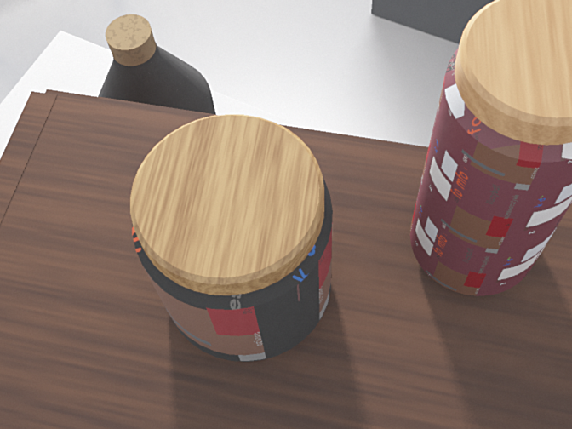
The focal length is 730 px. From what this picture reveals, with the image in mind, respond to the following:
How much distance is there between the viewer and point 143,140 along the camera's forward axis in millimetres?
427

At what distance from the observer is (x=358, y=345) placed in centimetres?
36.3

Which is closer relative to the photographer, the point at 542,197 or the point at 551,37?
the point at 551,37

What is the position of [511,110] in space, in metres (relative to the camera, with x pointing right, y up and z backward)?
(0.074, 0.034, -0.243)

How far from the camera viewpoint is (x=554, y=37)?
256mm

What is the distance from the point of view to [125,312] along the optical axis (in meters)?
0.38

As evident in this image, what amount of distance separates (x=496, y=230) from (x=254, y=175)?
102 millimetres

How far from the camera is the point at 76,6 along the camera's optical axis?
193.8cm

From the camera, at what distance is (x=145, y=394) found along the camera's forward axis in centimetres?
35.7

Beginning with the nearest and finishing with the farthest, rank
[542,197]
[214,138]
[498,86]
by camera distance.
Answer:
[498,86] → [542,197] → [214,138]

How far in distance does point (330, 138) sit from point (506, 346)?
148 mm

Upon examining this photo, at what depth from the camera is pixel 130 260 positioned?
0.39 metres

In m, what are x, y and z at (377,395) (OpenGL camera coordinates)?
(0.044, -0.086, -0.352)

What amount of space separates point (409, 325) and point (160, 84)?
24.2cm

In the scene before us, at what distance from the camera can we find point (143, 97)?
0.50 m

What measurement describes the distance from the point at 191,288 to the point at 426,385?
133 millimetres

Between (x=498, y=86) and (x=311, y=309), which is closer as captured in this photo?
(x=498, y=86)

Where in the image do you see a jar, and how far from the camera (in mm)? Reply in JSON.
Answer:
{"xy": [517, 137], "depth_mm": 251}
